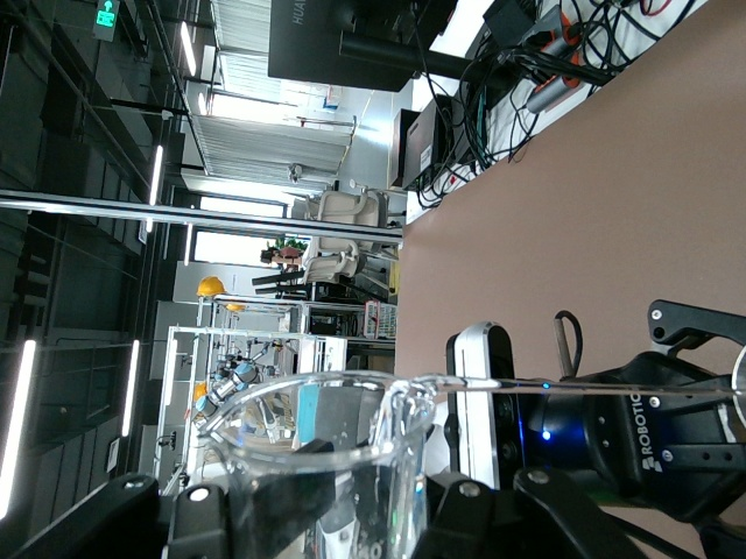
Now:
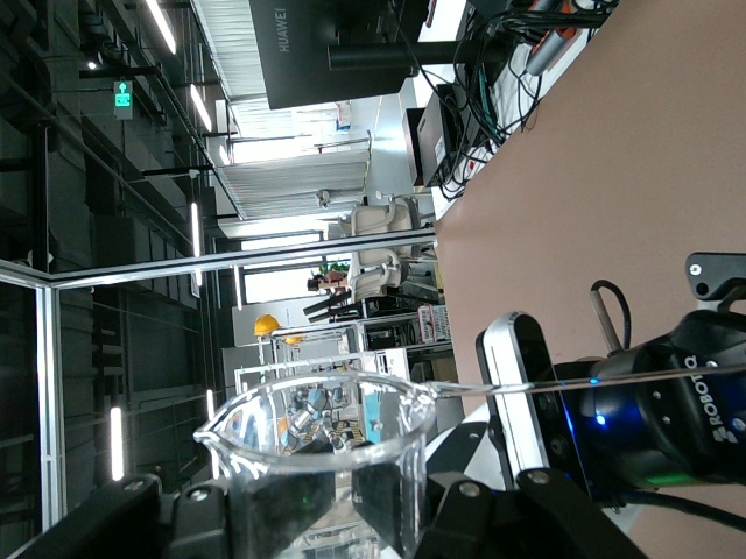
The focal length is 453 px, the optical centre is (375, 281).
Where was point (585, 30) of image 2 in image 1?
[588, 85]
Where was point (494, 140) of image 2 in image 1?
[480, 162]
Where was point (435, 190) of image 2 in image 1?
[411, 194]
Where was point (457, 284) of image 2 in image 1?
[414, 289]
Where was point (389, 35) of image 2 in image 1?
[404, 35]
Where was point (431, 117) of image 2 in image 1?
[424, 123]
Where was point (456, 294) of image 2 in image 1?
[411, 297]
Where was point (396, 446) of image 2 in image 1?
moved
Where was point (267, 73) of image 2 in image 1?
[275, 40]
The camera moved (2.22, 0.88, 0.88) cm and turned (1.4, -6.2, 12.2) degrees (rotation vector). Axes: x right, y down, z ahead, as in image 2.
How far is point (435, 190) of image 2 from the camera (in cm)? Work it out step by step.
Same point in image 1: (411, 194)
Lens distortion: small
Corrected for the turn = (411, 194) rotated by (-1.4, 6.2, -12.2) degrees = (442, 193)
Disparity in x = 442 − 435 = 7 px, too small to triangulate
Depth ≈ 137.8 cm
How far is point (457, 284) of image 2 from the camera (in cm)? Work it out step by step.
Same point in image 1: (414, 289)
Lens distortion: small
Corrected for the turn = (414, 289) rotated by (-1.4, 6.2, -12.2) degrees = (466, 286)
Disparity in x = 466 − 457 = 9 px, too small to triangulate
Depth ≈ 127.2 cm
